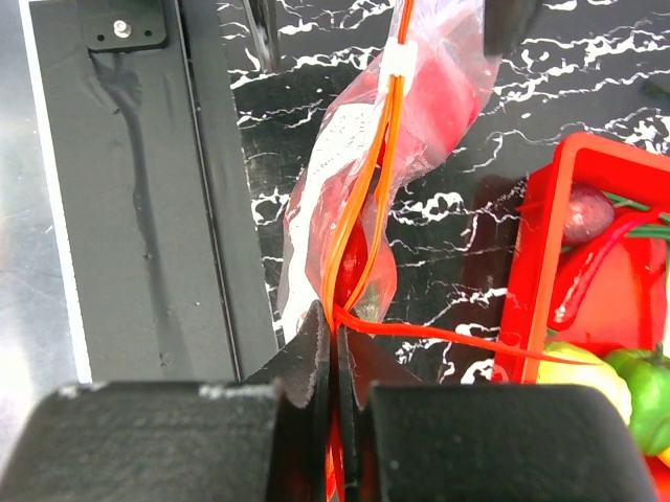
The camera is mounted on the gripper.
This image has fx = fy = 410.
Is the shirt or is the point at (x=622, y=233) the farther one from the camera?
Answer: Shirt not visible.
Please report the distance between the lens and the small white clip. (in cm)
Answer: 11.8
